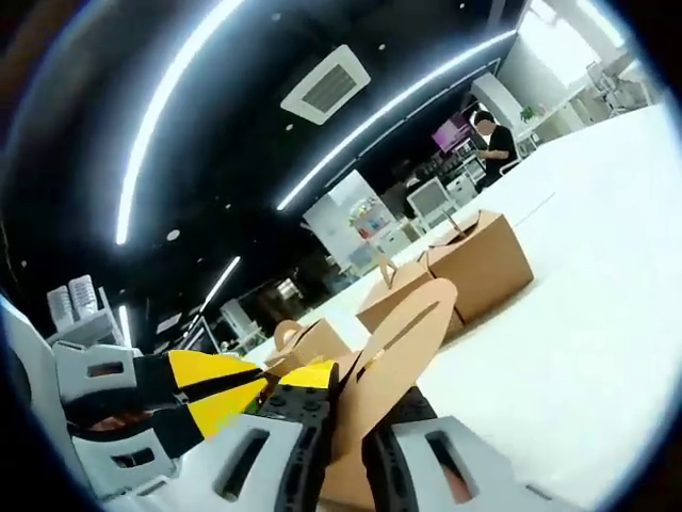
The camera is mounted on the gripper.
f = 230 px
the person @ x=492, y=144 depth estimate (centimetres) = 174.8
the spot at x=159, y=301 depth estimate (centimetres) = 342.1
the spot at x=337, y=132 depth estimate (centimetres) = 312.7
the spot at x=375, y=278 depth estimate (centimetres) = 84.1
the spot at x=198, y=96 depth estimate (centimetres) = 115.9
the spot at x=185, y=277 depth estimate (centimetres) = 366.3
